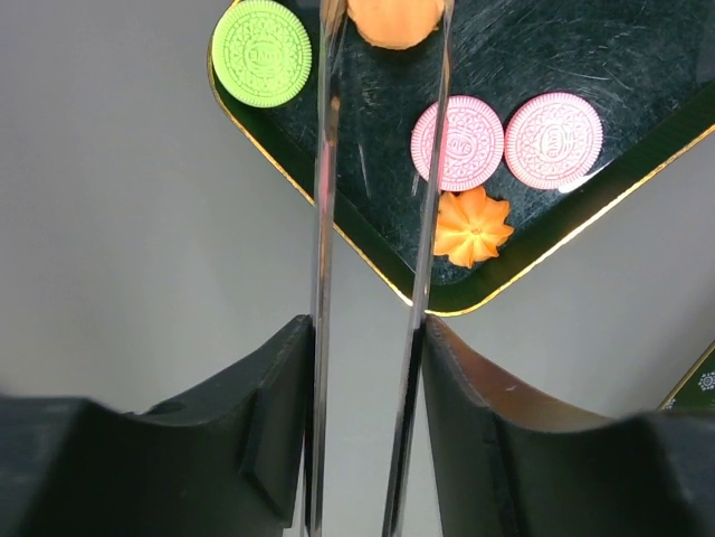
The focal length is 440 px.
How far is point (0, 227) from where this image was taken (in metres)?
0.26

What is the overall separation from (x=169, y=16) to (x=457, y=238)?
0.596ft

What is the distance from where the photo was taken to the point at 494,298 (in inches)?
9.67

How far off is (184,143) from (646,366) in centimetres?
28.9

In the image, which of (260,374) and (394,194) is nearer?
(260,374)

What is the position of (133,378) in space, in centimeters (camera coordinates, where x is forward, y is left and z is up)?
(28.7, 15.2, -7.2)

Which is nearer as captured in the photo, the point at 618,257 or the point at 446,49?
the point at 446,49

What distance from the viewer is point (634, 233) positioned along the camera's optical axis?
227mm

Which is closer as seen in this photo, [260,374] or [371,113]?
[260,374]

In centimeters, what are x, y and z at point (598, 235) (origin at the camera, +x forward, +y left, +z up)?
(22.9, -12.4, 1.8)

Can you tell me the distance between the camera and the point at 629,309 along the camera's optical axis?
0.24 m

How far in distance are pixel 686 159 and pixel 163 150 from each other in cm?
27.0

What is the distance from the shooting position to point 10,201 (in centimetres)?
25.4

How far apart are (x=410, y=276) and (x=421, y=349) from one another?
0.09 meters

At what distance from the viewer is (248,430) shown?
0.254 ft

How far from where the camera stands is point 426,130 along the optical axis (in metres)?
0.21

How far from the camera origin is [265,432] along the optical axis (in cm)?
8.8
